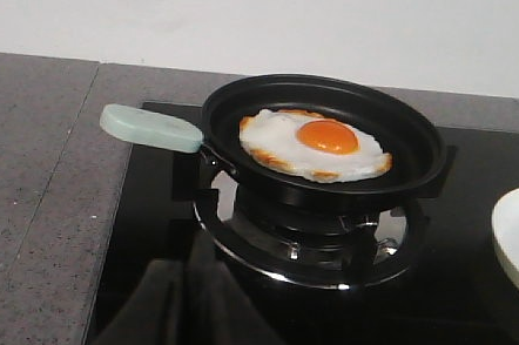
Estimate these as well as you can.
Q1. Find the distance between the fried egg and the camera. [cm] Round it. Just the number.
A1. 40

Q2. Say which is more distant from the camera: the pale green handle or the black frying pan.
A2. black frying pan

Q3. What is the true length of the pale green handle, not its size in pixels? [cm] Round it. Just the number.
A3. 6

